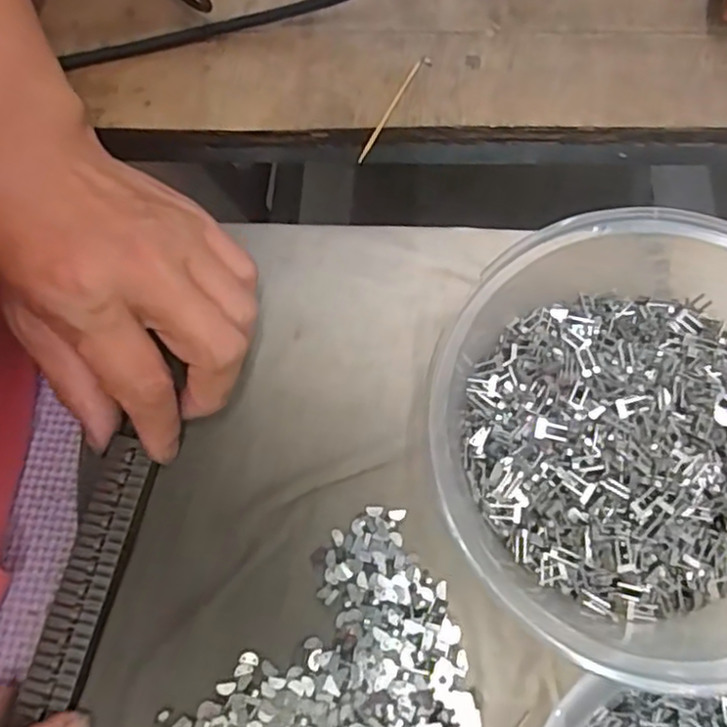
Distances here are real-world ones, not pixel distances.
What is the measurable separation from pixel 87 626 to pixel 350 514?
98mm

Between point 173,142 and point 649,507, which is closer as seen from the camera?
point 649,507

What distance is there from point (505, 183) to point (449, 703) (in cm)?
24.5

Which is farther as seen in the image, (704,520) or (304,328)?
(304,328)

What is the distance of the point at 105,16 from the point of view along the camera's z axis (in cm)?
31.6

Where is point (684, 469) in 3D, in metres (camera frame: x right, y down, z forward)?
(0.106, 0.033, 0.216)

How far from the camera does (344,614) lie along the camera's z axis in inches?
10.23

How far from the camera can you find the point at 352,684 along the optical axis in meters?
0.253

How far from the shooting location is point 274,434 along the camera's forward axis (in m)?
0.283

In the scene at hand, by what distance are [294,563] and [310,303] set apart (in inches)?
4.04

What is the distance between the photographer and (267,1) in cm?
30.3

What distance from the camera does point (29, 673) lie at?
263 mm

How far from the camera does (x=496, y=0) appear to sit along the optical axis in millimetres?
294

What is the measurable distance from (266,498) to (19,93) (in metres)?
0.179

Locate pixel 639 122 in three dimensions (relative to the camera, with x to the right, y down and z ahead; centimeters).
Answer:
(12.0, -10.5, 26.7)

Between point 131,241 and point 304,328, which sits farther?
point 304,328

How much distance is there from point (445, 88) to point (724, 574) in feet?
0.717

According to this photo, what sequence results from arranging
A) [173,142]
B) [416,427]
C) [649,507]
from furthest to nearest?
1. [173,142]
2. [416,427]
3. [649,507]

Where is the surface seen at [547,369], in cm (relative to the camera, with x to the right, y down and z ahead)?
(6.4, 0.1, 22.8)

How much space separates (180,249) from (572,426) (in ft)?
0.487

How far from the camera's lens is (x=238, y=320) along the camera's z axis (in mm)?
247

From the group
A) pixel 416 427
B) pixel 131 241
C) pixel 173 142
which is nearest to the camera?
pixel 131 241

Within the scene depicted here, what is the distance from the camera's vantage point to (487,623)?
0.837ft
